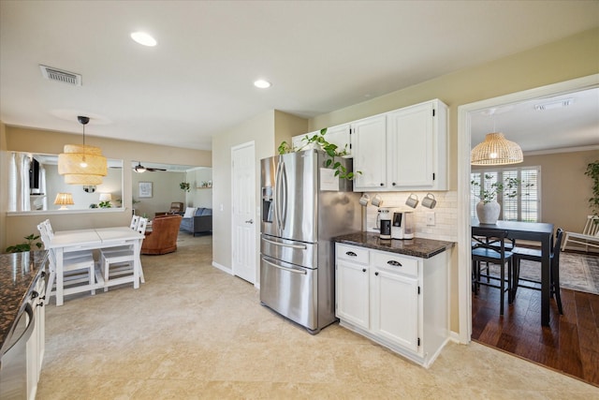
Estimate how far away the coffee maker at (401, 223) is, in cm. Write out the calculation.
Opposite edges: (403, 211), (403, 239)
Physical span ≈ 28.1 cm
Span in pixels = 239 - 211 = 28 px
Focal length ≈ 260 px
Distance from the camera = focal length × physical span / span in pixels = 260 × 28.1 / 28 = 260.9 cm
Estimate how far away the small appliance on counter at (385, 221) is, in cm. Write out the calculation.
Opposite edges: (385, 207), (384, 239)
Physical span ≈ 31.5 cm
Span in pixels = √((385 - 384)² + (239 - 207)²) = 32 px
Distance from the camera = focal length × physical span / span in pixels = 260 × 31.5 / 32 = 255.9 cm
